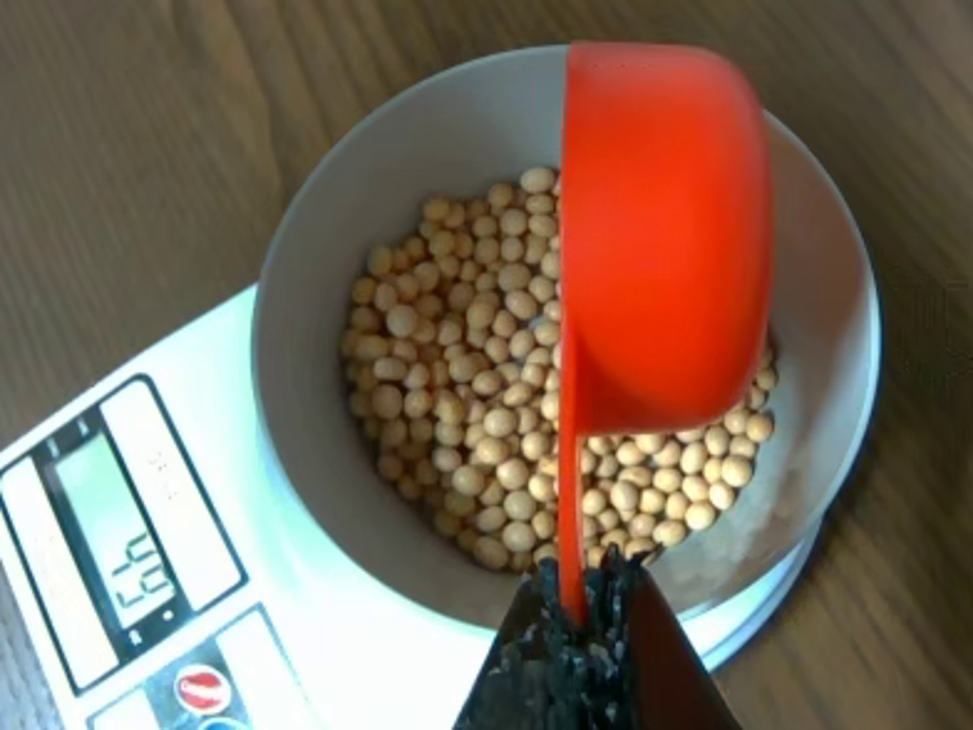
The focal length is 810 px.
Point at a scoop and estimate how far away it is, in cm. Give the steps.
Location: (666, 197)
Endpoints: (563, 331), (764, 333)
Apparent span = sqrt((764 - 563)^2 + (333 - 331)^2) = 201 px
Real span ≈ 2.9 cm
Depth = focal length * real span / apparent span = 810 * 2.9 / 201 = 11.7 cm
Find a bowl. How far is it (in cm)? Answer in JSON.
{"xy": [452, 137], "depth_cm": 18.2}
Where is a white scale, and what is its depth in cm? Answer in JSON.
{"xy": [259, 681], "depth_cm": 19.9}
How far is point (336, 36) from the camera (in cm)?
27.7
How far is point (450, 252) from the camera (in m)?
0.192
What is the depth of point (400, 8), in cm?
27.8
